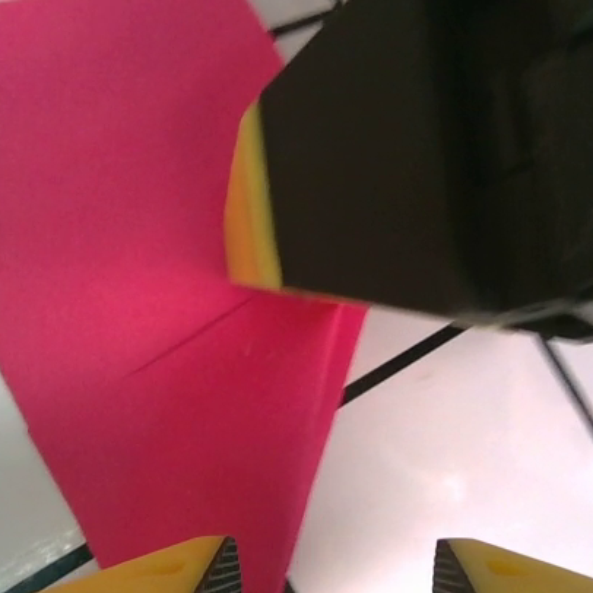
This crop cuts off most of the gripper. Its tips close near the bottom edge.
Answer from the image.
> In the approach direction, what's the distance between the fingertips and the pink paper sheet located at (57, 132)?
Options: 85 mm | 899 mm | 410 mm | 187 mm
85 mm
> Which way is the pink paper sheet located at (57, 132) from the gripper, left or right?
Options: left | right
left
